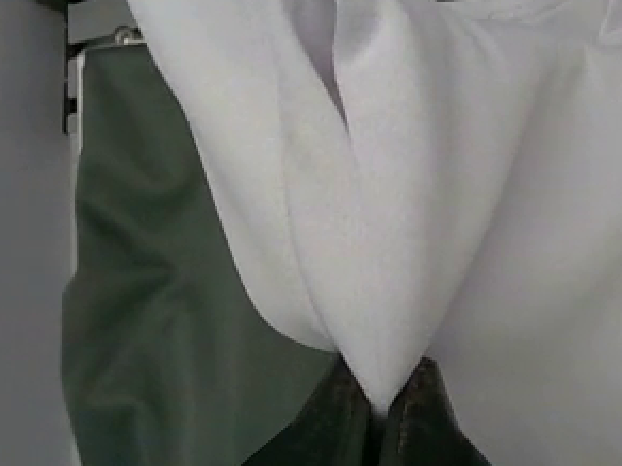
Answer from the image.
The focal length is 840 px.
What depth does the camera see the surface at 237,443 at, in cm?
about 32.2 cm
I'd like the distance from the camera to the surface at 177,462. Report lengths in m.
about 0.340 m
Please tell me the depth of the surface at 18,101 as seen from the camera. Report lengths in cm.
about 45.5 cm
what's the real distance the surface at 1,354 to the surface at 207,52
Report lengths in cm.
about 31.3 cm
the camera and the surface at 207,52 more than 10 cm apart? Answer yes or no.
yes
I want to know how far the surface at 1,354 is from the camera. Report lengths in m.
about 0.427 m
